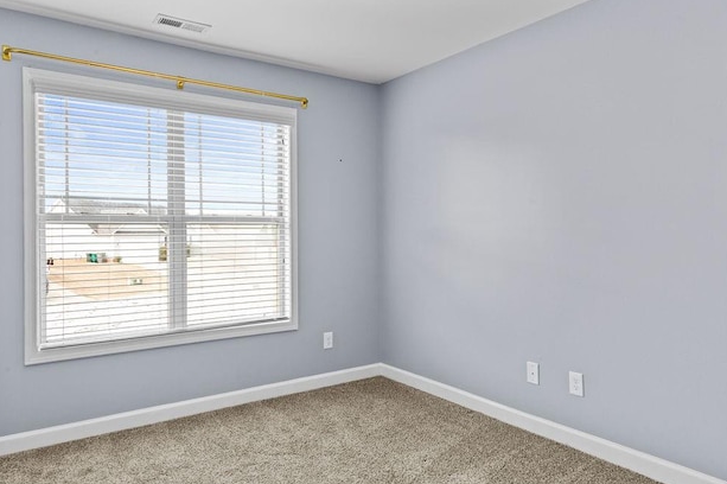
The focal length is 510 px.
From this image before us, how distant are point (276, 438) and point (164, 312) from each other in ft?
3.56

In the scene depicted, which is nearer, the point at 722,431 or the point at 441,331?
the point at 722,431

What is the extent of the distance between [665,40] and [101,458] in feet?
11.3

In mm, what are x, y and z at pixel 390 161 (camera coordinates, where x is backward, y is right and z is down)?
(-4035, 217, -636)

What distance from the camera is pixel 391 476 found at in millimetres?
2421

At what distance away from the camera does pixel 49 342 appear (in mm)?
2838

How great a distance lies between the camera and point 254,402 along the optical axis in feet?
11.4

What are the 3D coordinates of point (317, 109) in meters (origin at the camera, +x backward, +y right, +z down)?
(-3.82, -0.35, -0.99)

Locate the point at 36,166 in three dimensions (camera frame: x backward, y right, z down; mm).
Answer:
(-2787, -1792, -412)

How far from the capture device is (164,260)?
10.6ft

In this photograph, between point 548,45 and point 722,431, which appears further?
point 548,45

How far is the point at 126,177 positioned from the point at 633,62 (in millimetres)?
2845

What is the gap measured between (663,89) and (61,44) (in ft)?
10.3

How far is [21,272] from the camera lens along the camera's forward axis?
8.98 ft

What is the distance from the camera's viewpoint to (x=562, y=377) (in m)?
2.78

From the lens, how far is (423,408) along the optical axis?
3344mm

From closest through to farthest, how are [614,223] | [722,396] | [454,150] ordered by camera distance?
[722,396] < [614,223] < [454,150]

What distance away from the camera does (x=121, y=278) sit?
307 cm

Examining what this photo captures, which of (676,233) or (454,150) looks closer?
(676,233)

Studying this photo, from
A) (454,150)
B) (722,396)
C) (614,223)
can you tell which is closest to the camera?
(722,396)

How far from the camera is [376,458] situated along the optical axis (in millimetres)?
2617

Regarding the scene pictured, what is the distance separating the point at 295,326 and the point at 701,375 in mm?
2487

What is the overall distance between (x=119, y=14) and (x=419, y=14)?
166cm
